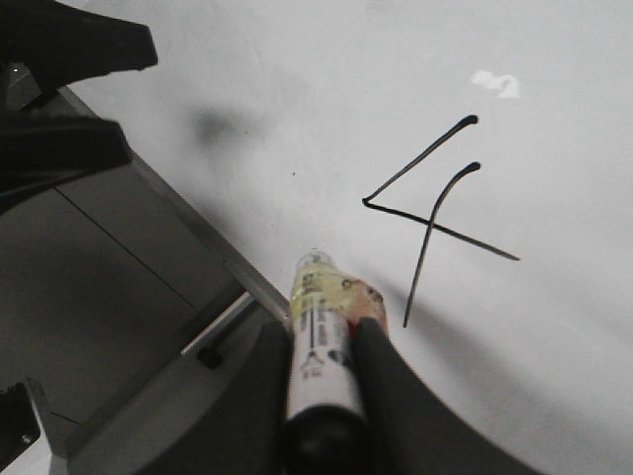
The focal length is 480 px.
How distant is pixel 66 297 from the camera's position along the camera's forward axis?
45.97 inches

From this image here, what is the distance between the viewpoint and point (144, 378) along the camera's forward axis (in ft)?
4.733

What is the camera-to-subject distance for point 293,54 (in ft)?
0.974

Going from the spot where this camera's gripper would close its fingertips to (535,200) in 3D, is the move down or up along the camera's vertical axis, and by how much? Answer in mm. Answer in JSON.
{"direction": "up", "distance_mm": 42}

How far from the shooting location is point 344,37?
0.859 ft

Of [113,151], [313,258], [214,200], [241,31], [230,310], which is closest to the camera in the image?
[313,258]

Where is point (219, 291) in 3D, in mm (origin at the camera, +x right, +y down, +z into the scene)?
(-302, 191, 1443)

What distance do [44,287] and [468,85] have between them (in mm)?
1169

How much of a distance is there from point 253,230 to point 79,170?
17.1 cm

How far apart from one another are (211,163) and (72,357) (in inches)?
42.70

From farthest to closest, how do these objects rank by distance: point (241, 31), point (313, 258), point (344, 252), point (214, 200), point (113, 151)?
point (214, 200) → point (241, 31) → point (344, 252) → point (113, 151) → point (313, 258)

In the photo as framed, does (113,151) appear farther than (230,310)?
No

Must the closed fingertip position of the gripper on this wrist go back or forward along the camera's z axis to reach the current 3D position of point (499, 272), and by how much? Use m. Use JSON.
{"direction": "forward", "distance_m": 0.092}

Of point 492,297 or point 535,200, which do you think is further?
point 492,297

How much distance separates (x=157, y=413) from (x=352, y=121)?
4.479 feet

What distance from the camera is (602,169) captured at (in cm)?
17.2

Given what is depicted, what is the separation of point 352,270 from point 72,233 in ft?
3.275

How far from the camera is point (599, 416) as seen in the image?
0.185 metres

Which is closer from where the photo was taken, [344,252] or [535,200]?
[535,200]

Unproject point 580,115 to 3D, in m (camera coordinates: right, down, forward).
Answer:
(0.093, -0.040, 0.176)

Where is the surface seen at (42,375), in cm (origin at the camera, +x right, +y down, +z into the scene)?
(-70.1, 37.3, 123.0)

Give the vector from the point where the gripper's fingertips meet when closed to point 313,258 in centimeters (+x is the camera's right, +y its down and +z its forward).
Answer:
(-0.3, -2.0, 5.8)

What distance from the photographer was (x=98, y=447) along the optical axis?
4.570 feet

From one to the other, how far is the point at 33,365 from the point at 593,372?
133.3cm

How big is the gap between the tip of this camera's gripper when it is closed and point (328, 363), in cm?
2.4

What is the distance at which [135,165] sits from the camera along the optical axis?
532 mm

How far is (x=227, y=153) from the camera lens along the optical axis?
1.245 ft
